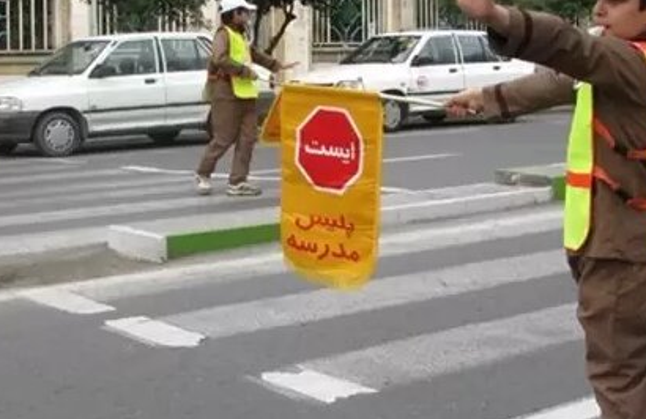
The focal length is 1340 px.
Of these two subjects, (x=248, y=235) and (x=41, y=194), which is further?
(x=41, y=194)

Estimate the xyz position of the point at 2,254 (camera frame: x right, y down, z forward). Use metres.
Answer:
(-2.25, 0.31, 9.41)

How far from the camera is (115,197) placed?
42.1 feet

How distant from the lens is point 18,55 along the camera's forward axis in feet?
81.1

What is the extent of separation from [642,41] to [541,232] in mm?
6341

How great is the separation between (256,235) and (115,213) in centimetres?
254

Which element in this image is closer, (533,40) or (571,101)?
(533,40)

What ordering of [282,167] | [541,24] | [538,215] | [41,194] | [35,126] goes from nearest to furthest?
[541,24] → [282,167] → [538,215] → [41,194] → [35,126]

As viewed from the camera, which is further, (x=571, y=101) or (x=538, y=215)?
(x=538, y=215)

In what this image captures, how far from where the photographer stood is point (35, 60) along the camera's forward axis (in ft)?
81.7

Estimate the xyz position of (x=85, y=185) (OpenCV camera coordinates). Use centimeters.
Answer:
(-250, -26, 1411)

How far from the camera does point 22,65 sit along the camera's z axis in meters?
24.8

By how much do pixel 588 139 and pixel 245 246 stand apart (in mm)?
5633

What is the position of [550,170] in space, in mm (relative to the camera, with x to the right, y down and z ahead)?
(2117, -359, 12448)

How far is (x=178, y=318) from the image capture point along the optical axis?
7.28 m

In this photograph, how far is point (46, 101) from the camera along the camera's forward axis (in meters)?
17.8

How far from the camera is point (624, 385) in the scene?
13.2 feet

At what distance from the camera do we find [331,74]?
21.1 m

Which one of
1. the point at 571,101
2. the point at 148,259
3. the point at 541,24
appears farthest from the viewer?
the point at 148,259

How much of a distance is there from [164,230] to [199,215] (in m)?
1.92

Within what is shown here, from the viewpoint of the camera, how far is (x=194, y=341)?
22.3 ft

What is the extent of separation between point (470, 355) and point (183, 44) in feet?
43.4

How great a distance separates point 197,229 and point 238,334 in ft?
8.11
